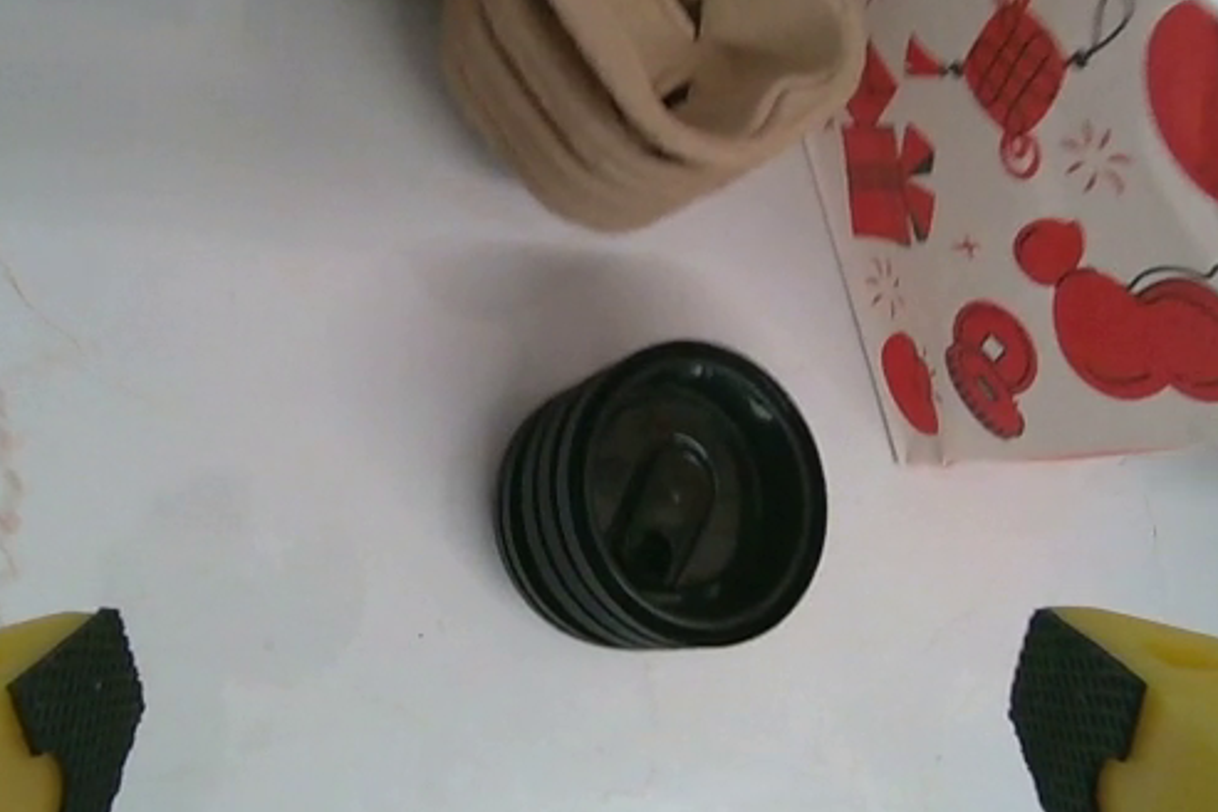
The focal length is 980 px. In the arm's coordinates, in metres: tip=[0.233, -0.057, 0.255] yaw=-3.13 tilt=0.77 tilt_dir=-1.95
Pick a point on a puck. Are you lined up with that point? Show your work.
Puck: pixel (664, 493)
Where the gripper would land if lowered vertically: (311, 584)
Gap right in the picture ≈ 0.102 m
Gap up in the picture ≈ 0.027 m
Picture right, in the arm's axes = (cos(yaw), sin(yaw)) = (cos(-3.13), sin(-3.13)) = (-1.000, -0.012)
Picture up, in the arm's axes = (-sin(yaw), cos(yaw)) = (0.012, -1.000)
Move = gap right · picture right + gap up · picture up = 0.102 · (-1.000, -0.012) + 0.027 · (0.012, -1.000) = (-0.102, -0.028) m
Goal = tip + move = (0.233, -0.057) + (-0.102, -0.028) = (0.131, -0.085) m
Distance to move = √((-0.102)² + (-0.028)²) = 0.106 m
Lined up (within 0.02 m)? 0.106 ≥ 0.02, so no
